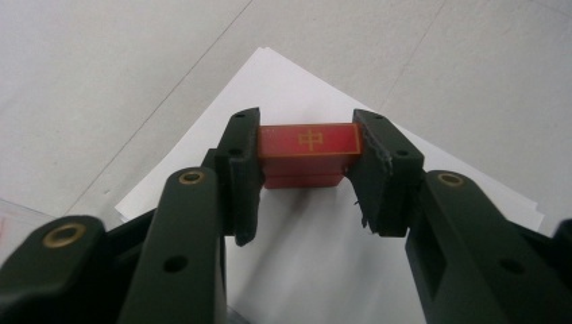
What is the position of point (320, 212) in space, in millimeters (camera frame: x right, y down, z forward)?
(15, 22, 124)

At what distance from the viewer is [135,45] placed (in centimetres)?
15.4

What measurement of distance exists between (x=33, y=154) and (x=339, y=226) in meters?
0.144

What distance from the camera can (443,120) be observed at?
0.137m

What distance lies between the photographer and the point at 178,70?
149 mm

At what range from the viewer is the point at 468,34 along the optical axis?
0.503 ft

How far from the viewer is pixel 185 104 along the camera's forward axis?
142 mm

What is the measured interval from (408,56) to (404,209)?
9.8 cm

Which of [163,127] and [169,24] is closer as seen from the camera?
[163,127]

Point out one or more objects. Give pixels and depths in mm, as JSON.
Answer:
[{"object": "red stamp block", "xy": [308, 145], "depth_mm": 99}]

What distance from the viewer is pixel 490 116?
138mm

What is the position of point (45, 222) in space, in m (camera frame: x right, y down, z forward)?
(-0.103, 0.026, 0.125)

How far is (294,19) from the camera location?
158mm

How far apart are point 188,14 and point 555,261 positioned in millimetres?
181

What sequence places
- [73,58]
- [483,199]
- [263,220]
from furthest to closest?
[73,58], [263,220], [483,199]

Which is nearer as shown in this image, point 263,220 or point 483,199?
point 483,199

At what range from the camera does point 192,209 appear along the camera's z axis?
66 mm

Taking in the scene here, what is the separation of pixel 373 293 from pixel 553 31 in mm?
166
